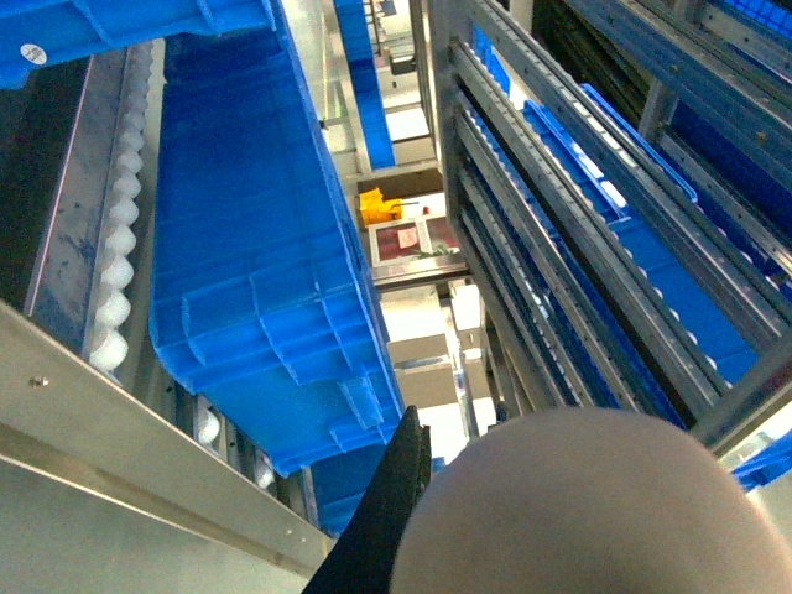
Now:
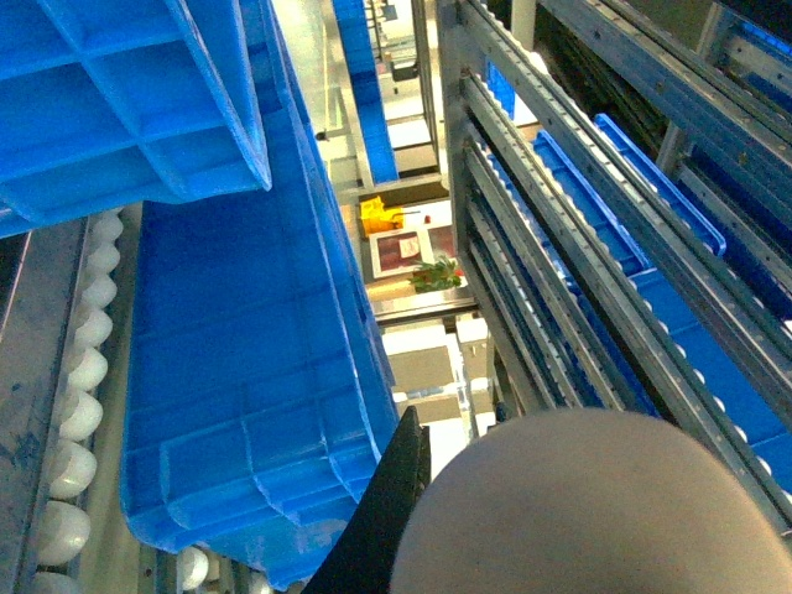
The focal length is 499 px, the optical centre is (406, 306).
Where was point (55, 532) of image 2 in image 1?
[102, 342]
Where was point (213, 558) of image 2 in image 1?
[223, 424]
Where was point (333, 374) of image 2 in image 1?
[326, 243]
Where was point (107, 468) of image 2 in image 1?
[137, 318]
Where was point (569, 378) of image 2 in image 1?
[551, 323]
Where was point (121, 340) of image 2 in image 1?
[145, 229]
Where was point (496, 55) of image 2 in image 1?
[480, 16]
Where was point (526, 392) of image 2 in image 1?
[515, 348]
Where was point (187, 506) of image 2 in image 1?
[204, 343]
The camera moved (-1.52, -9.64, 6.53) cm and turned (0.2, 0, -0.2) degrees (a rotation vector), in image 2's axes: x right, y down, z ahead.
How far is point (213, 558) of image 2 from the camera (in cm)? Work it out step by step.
Same point in image 1: (223, 424)
Lens distortion: small
Without the rotation = (223, 424) rotated by (-0.2, 0, 0.2) degrees = (222, 425)
Disparity in y = 425 - 558 = -133 px
Pixels from centre = 425 - 306 = 119 px
Depth = (focal length * move down - pixels from centre * move ahead) / disparity = (499 * (-9.64) - 119 * 6.53) / (-133) = (-4810.36 - 777.07) / (-133) = -5587.43 / (-133) = 42.0 cm
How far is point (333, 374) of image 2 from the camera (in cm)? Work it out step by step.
Same point in image 1: (326, 243)
Lens distortion: small
Without the rotation = (326, 243) rotated by (-0.2, 0, 0.2) degrees = (326, 244)
Disparity in y = 244 - 374 = -130 px
Pixels from centre = 244 - 306 = -62 px
Depth = (focal length * move down - pixels from centre * move ahead) / disparity = (499 * (-9.64) - (-62) * 6.53) / (-130) = (-4810.36 - (-404.86)) / (-130) = -4405.5 / (-130) = 33.9 cm
